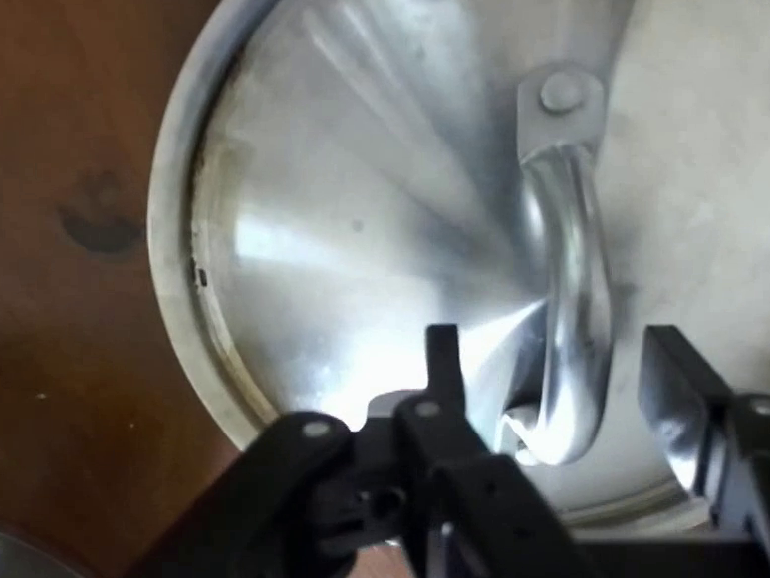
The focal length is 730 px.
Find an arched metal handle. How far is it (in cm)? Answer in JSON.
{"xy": [552, 424], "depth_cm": 18.3}
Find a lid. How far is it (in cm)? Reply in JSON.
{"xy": [574, 132], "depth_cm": 17.2}
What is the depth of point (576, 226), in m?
0.172
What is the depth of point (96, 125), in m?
0.178
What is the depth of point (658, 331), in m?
0.164
